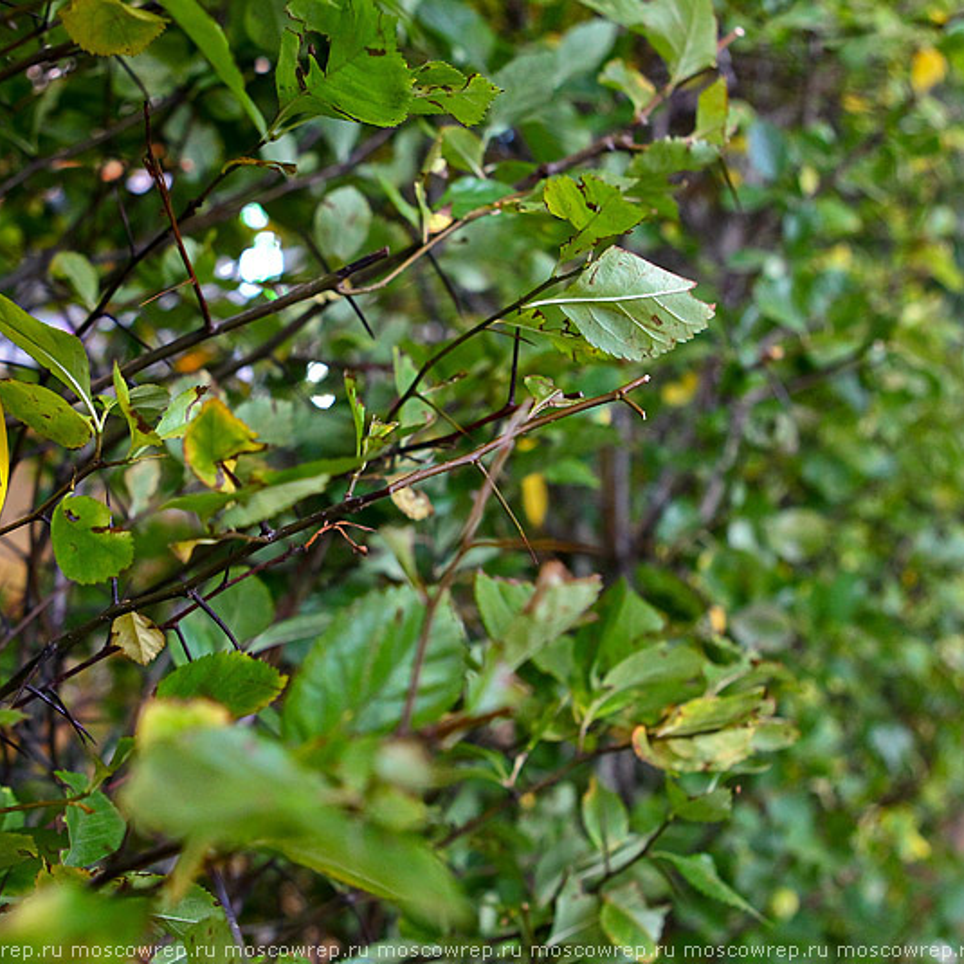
<question>how long is the green leaf located at column 276, row 815</question>
<answer>~6.5 cm</answer>
<question>What's the distance to the green leaf located at column 276, row 815 from the camera position?</question>
<answer>~24.7 cm</answer>
